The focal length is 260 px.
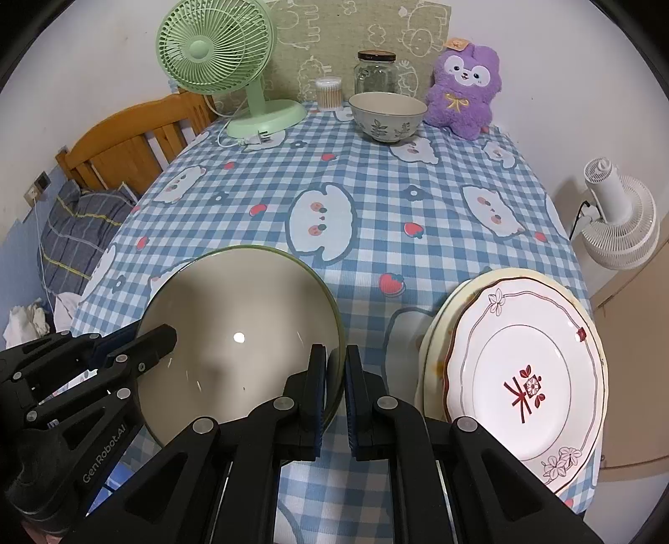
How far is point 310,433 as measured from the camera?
7.0 centimetres

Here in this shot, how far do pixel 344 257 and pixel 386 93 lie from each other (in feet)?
1.12

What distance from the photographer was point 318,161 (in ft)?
1.15

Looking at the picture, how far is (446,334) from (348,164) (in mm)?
278

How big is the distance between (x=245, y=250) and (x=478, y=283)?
17.6 centimetres

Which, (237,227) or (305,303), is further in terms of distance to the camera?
(237,227)

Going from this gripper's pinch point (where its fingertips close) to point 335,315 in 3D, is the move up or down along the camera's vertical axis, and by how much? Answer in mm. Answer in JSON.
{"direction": "up", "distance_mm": 23}

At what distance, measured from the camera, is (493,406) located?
0.15 m

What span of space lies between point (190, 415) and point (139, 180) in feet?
3.27

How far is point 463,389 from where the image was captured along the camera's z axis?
13.8cm

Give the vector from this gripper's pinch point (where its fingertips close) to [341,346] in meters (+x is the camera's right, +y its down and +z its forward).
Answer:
(0.003, -0.010, -0.013)

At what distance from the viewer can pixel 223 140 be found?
423 millimetres

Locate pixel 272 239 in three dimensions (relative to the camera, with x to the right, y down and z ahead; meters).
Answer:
(-0.065, -0.052, 0.274)

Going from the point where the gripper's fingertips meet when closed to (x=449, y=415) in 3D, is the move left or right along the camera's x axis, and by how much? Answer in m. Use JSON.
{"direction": "right", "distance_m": 0.067}

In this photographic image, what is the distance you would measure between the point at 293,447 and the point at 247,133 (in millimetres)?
511

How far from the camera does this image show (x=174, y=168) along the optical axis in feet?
1.27

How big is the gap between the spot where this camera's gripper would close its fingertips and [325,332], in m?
0.01

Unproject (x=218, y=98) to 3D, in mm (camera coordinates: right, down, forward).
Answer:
(-298, -493, 491)

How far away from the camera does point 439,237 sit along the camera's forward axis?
265 millimetres

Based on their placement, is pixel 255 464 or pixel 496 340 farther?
pixel 496 340

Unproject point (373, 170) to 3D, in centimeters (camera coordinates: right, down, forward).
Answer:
(5.7, -16.4, 33.1)

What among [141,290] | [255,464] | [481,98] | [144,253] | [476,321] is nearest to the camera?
[255,464]

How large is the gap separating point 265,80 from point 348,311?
58.3 cm

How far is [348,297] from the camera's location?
0.766ft

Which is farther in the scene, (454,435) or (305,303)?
(305,303)

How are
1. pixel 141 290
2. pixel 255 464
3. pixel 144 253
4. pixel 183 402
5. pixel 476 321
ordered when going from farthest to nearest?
1. pixel 144 253
2. pixel 141 290
3. pixel 476 321
4. pixel 183 402
5. pixel 255 464

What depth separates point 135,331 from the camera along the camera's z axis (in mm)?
123
